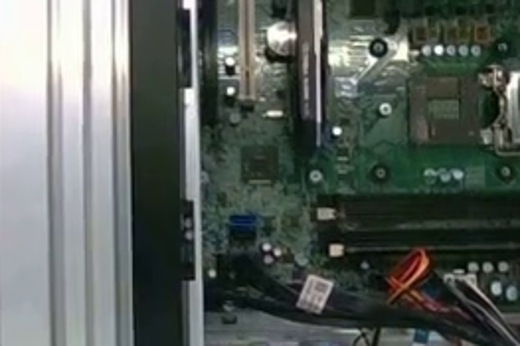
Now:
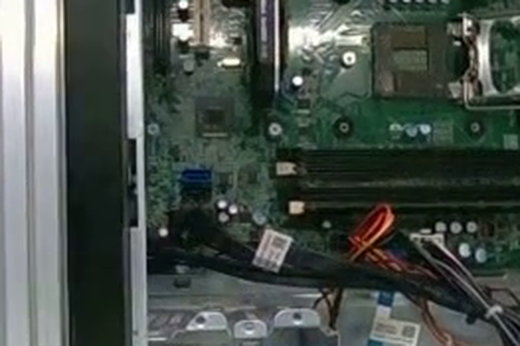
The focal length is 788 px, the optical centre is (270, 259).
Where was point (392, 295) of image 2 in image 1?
[427, 333]
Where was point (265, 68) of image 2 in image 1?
[308, 122]
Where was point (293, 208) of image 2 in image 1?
[333, 251]
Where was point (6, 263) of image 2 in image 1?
[66, 301]
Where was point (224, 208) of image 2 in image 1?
[269, 250]
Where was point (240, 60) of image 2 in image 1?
[283, 112]
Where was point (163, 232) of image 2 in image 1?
[211, 273]
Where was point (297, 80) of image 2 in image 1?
[336, 130]
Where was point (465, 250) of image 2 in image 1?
[497, 288]
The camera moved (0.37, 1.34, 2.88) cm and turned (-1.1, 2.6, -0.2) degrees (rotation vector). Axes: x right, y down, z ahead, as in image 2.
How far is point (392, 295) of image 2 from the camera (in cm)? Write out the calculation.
Same point in image 1: (427, 333)
Lens distortion: small
Corrected for the turn = (427, 333) rotated by (1.1, -2.6, 0.2) degrees = (390, 318)
Parallax in y = 318 - 295 = 23 px
Pixels from centre = 318 - 259 = 59 px
Depth = (focal length × move down - pixels from centre × move ahead) / parallax = (788 × 1.34 - 59 × 2.88) / 23 = (1055.92 - 169.92) / 23 = 886 / 23 = 38.5 cm
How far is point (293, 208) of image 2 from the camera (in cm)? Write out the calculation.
Same point in image 1: (333, 251)
Lens distortion: small
Corrected for the turn = (333, 251) rotated by (1.1, -2.6, 0.2) degrees = (297, 236)
Parallax in y = 236 - 208 = 28 px
Pixels from centre = 236 - 259 = -23 px
Depth = (focal length × move down - pixels from centre × move ahead) / parallax = (788 × 1.34 - (-23) × 2.88) / 28 = (1055.92 - (-66.24)) / 28 = 1122.16 / 28 = 40.1 cm
